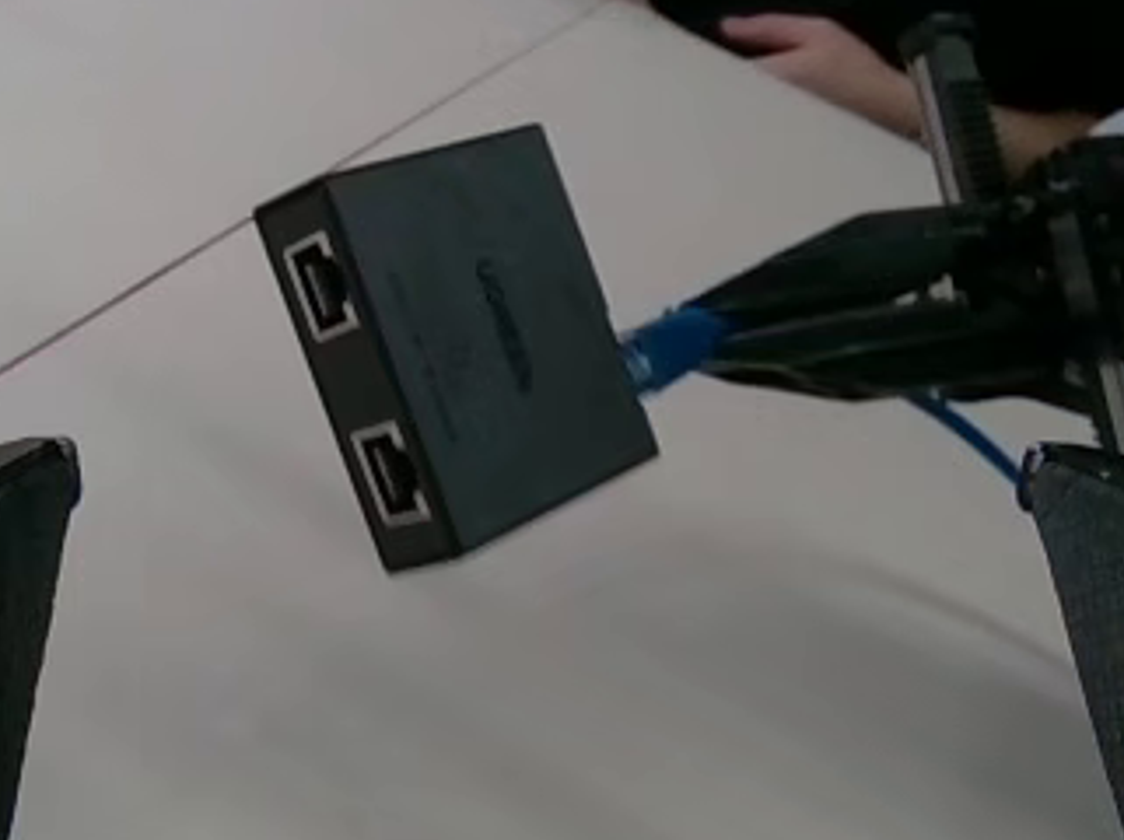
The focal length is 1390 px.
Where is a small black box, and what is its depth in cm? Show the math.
Position in the image: (439, 281)
Endpoints: (394, 162), (527, 520)
Size in the image = √((527 - 394)² + (520 - 162)²) = 382 px
Actual size ≈ 5.5 cm
Depth = focal length · actual size / size in the image = 1390 · 5.5 / 382 = 20.0 cm
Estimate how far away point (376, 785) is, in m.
0.27
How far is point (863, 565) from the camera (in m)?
0.38
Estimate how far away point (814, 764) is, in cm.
31.4
